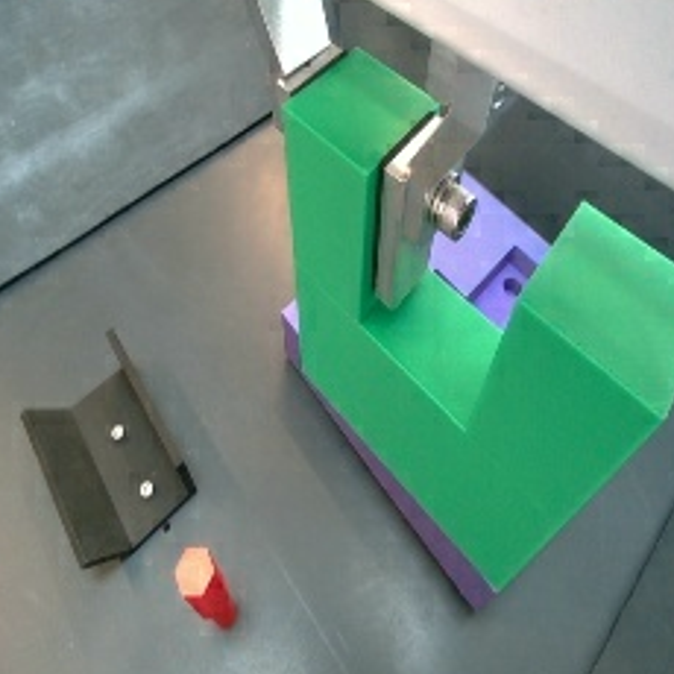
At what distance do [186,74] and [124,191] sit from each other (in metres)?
0.129

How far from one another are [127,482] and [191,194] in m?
0.265

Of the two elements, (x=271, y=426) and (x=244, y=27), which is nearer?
(x=271, y=426)

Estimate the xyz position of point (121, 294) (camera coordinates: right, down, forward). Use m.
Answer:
(-0.221, -0.033, 0.465)

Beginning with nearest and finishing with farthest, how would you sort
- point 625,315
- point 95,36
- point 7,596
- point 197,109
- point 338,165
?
point 625,315
point 338,165
point 7,596
point 95,36
point 197,109

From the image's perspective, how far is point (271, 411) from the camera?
0.413 metres

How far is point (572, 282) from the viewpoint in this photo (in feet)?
0.307

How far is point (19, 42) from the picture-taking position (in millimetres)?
452

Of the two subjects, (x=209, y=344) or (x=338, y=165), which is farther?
(x=209, y=344)

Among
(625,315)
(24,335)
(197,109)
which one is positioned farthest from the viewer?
(197,109)

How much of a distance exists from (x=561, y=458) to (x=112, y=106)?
0.539m

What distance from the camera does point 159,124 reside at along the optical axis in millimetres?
525

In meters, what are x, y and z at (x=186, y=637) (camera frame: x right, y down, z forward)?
(-0.111, 0.165, 0.333)

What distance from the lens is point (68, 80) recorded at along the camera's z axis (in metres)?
0.478

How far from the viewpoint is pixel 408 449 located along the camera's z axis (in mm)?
161

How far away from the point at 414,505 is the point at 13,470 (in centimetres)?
33.6

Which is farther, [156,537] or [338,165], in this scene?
[156,537]

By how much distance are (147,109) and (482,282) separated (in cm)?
39.6

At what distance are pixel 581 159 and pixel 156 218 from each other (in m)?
0.450

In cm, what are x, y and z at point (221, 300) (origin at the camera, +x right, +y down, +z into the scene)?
(-11.8, -2.8, 46.5)

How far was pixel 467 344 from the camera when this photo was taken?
0.465 feet

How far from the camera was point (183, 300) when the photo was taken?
0.464 meters

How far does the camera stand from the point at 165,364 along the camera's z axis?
0.431m
